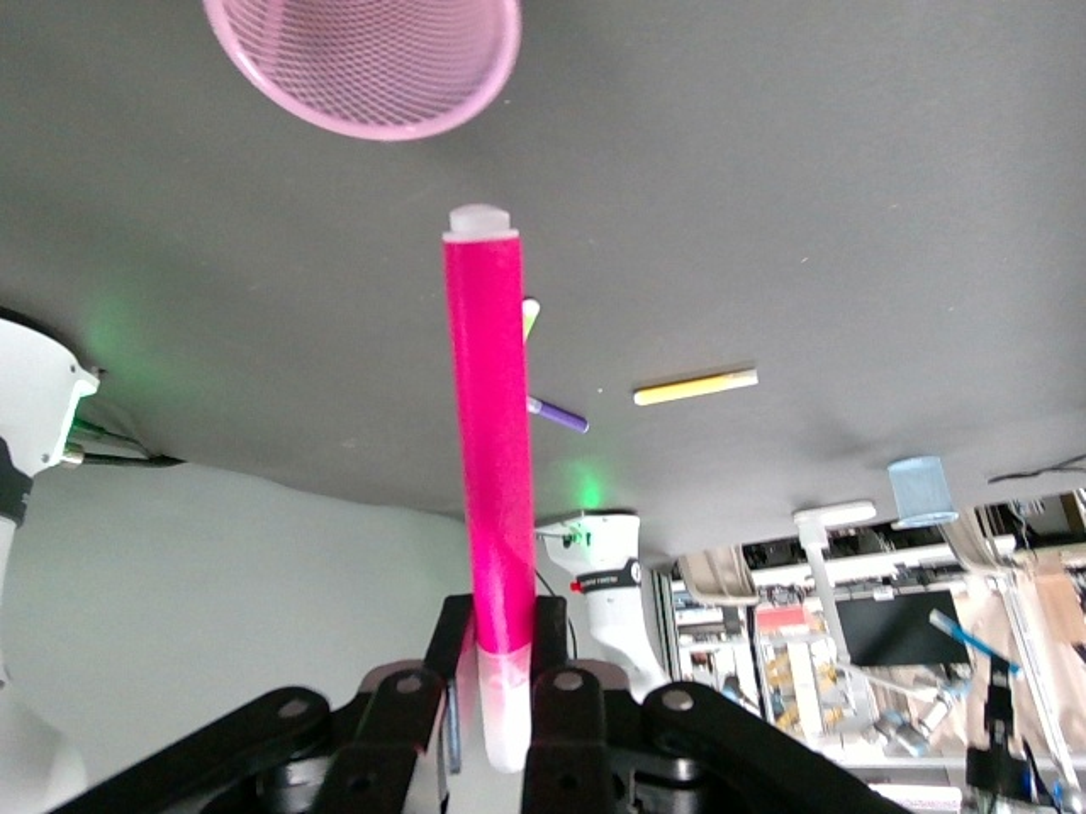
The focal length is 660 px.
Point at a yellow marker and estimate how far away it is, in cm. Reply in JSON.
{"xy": [693, 389], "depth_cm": 70.6}
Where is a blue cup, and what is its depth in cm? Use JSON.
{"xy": [925, 490], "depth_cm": 108.1}
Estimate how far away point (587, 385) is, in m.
0.697
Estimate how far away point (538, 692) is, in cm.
11.6
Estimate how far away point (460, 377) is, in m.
0.128
